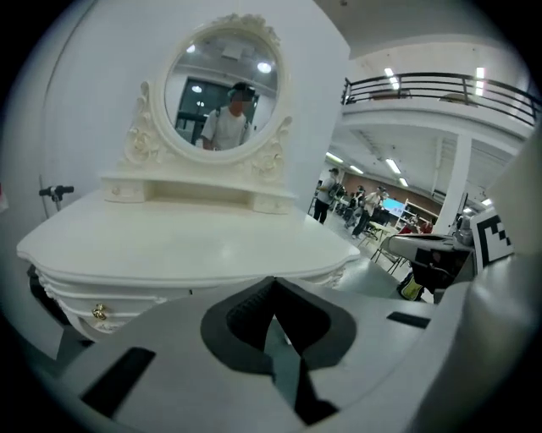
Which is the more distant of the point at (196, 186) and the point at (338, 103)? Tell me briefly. The point at (338, 103), I'd say.
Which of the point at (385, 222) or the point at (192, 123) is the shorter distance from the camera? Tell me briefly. Pretty sure it's the point at (192, 123).
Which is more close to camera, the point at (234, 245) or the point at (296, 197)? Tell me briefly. That's the point at (234, 245).
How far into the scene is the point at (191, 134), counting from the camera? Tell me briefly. Looks like 15.8 inches.
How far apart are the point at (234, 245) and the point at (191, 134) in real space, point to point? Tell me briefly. Just about 18.4 inches.
